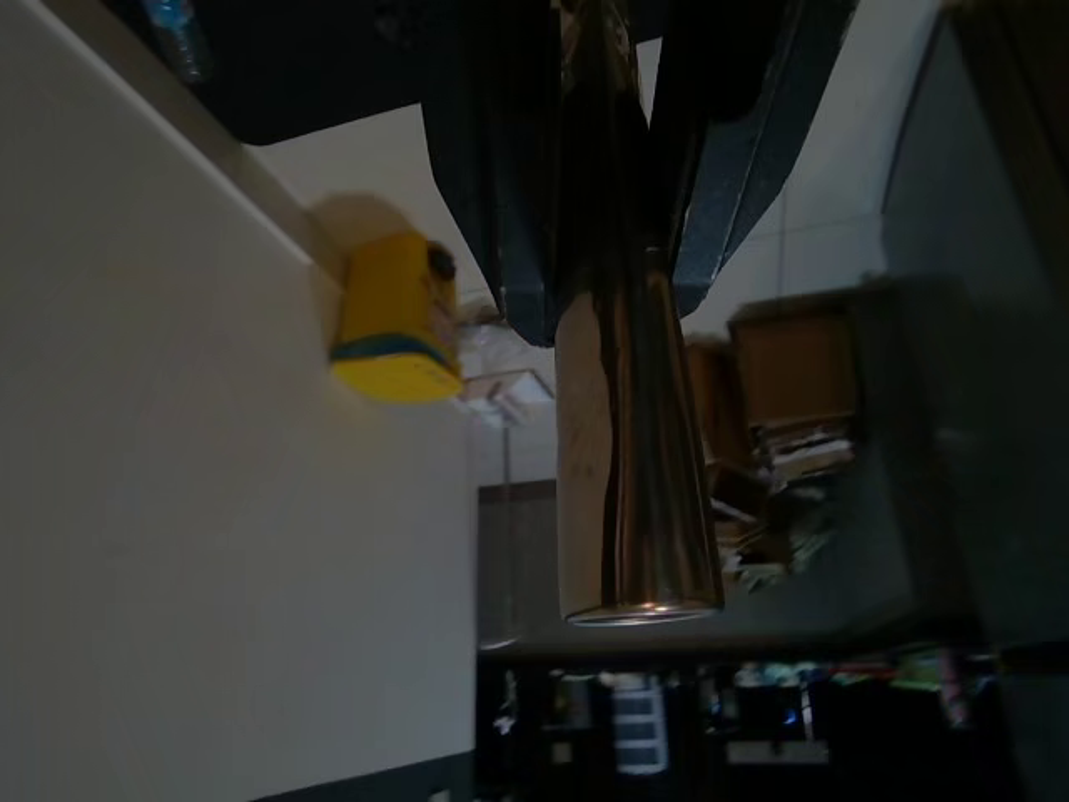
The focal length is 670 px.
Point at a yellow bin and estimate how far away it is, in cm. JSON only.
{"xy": [395, 351], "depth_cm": 104.1}
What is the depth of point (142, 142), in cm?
80.0
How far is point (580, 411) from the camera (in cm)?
7.1
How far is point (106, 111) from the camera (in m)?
0.758
